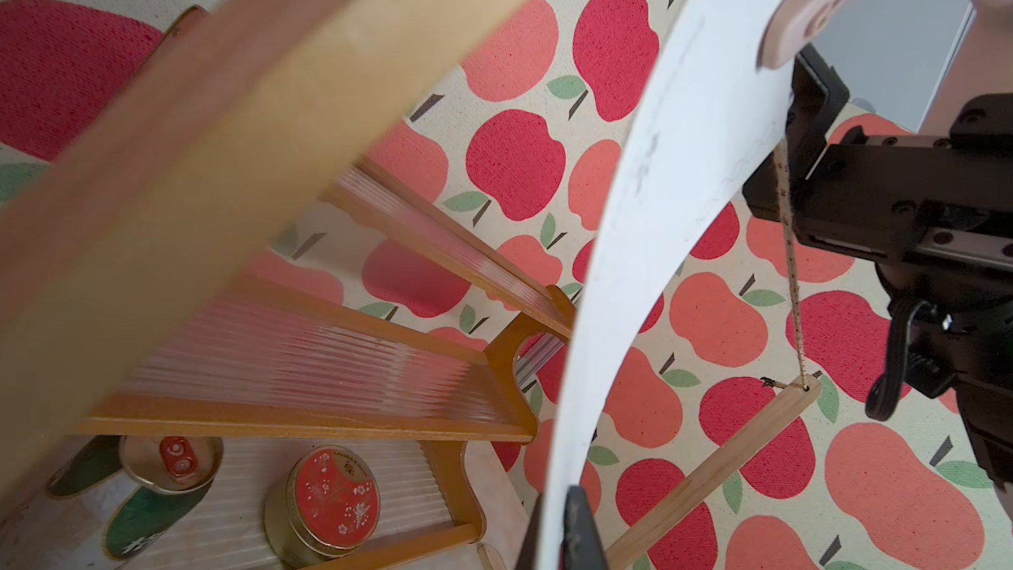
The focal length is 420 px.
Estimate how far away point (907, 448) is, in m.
0.61
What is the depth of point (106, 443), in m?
0.23
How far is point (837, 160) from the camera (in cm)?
18.0
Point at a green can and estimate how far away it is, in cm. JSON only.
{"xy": [129, 485], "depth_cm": 22.5}
